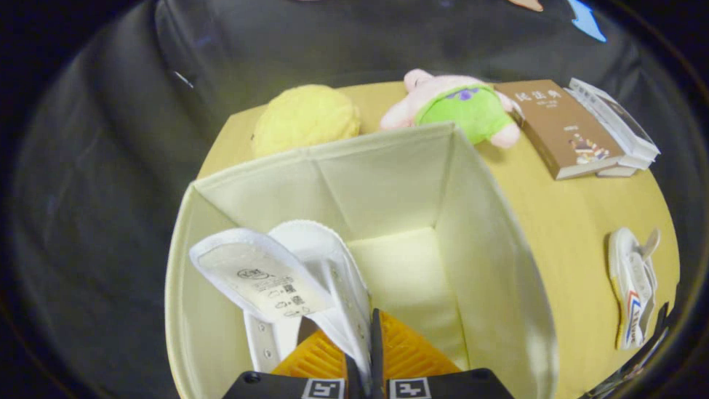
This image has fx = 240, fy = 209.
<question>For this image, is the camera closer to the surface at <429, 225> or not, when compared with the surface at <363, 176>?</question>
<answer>no</answer>
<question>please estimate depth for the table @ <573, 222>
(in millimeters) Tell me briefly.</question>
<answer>The table @ <573, 222> sits about 240 millimeters away.</answer>
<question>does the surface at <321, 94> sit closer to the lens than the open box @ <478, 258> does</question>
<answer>no</answer>
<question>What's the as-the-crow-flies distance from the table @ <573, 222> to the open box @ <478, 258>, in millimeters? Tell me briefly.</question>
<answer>~256 millimeters</answer>
